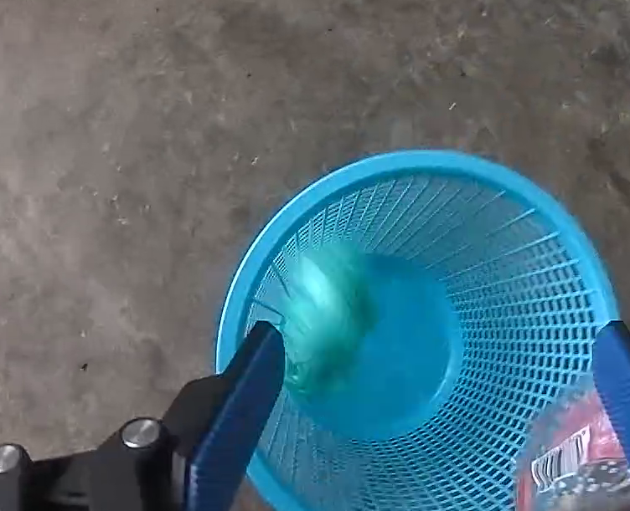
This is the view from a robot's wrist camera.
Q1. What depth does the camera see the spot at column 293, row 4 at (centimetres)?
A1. That's 51.9 cm.

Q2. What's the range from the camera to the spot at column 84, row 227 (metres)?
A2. Somewhere near 0.471 m.

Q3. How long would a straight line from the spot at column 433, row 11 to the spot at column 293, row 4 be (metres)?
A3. 0.164 m or so.

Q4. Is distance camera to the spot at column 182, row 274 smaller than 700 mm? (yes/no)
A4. Yes.

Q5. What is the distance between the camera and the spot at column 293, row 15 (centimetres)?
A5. The spot at column 293, row 15 sits about 51.7 cm away.

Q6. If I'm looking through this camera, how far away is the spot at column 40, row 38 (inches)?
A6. Close to 18.9 in.

